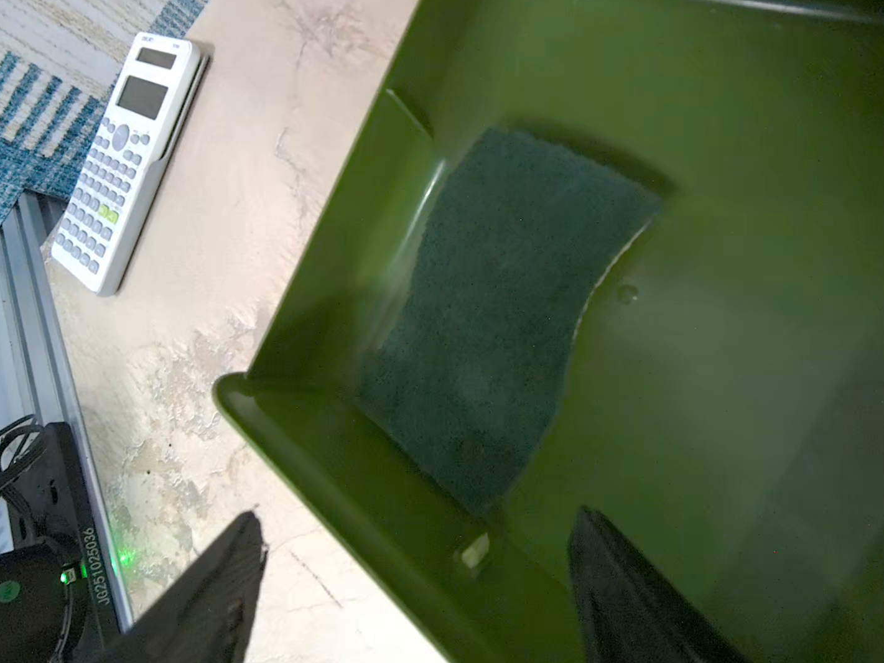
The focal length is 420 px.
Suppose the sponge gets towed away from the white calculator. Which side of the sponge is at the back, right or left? Left
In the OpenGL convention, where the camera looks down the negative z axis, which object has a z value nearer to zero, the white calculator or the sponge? The sponge
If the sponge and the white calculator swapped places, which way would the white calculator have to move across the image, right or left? Right
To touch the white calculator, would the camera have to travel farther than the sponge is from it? Yes
